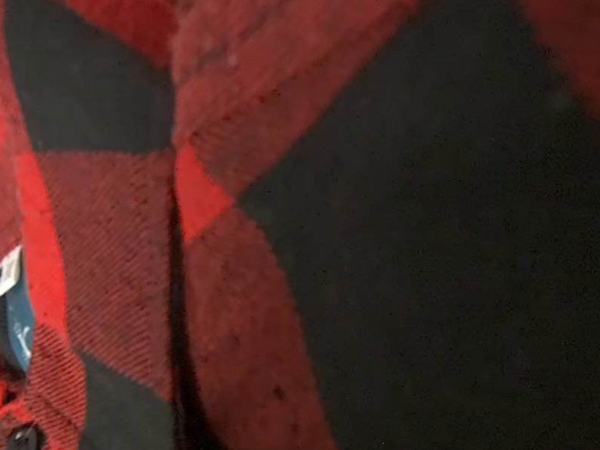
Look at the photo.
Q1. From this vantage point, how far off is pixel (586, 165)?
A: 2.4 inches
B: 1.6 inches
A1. A

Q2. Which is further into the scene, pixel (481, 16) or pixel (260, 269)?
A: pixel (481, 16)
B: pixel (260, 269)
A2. B

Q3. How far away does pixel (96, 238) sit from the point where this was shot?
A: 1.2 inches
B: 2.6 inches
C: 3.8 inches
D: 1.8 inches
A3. C

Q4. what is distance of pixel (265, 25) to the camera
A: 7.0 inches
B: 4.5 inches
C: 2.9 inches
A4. C

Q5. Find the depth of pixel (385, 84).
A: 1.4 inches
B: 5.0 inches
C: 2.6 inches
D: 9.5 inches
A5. C

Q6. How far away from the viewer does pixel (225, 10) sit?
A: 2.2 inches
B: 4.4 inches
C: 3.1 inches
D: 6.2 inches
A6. C

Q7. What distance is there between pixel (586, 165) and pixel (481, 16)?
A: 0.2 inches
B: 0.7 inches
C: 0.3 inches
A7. B

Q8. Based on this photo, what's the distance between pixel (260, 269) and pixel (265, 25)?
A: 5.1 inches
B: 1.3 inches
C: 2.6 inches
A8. B

